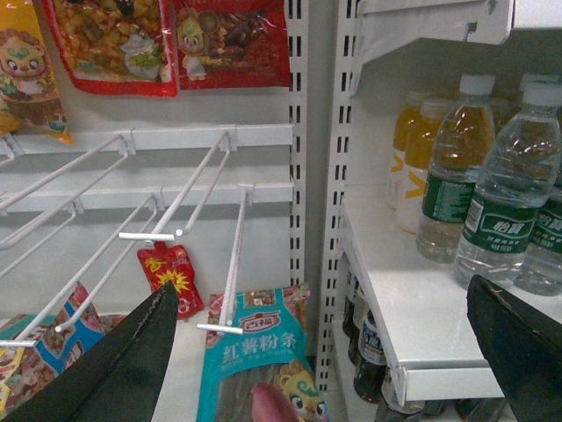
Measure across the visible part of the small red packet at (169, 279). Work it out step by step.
Actual size: about 8.5 cm
Edges: (151, 288), (193, 270)
Size in pixels = sqrt((193 - 151)^2 + (288 - 270)^2) = 46 px
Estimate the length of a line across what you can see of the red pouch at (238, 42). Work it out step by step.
Actual size: about 13.7 cm
Edges: (178, 44), (287, 41)
Size in pixels = sqrt((287 - 178)^2 + (44 - 41)^2) = 109 px
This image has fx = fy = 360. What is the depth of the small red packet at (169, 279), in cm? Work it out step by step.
Distance from the camera = focal length * actual size / size in pixels = 360 * 8.5 / 46 = 66.5 cm
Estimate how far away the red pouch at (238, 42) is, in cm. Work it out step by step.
Distance from the camera = focal length * actual size / size in pixels = 360 * 13.7 / 109 = 45.2 cm
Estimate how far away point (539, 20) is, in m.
0.17
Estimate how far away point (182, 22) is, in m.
0.43
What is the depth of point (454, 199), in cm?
39.6
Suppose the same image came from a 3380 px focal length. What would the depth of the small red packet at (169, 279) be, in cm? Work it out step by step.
Distance from the camera = focal length * actual size / size in pixels = 3380 * 8.5 / 46 = 624.6 cm
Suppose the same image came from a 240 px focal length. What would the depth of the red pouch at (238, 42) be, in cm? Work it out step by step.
Distance from the camera = focal length * actual size / size in pixels = 240 * 13.7 / 109 = 30.2 cm
